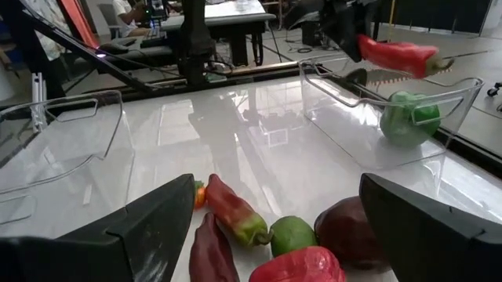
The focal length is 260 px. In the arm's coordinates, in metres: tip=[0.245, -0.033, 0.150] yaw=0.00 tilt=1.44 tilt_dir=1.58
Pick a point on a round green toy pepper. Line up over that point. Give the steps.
Round green toy pepper: at (406, 117)
Spot straight below the gripper: below the picture
Error right in the picture ≈ 0.200 m
Error up in the picture ≈ 0.244 m
Picture right, in the arm's axes = (cos(yaw), sin(yaw)) = (cos(0.00), sin(0.00)) = (1.000, 0.000)
Picture up, in the arm's axes = (-sin(yaw), cos(yaw)) = (0.000, 1.000)
Move = error right × picture right + error up × picture up = 0.200 × (1.000, 0.000) + 0.244 × (0.000, 1.000) = (0.200, 0.244) m
New position = tip + move = (0.245, -0.033) + (0.200, 0.244) = (0.445, 0.211) m
Length of the move = √(0.200² + 0.244²) = 0.315 m
Already lined up (within 0.02 m)? 0.315 ≥ 0.02, so no
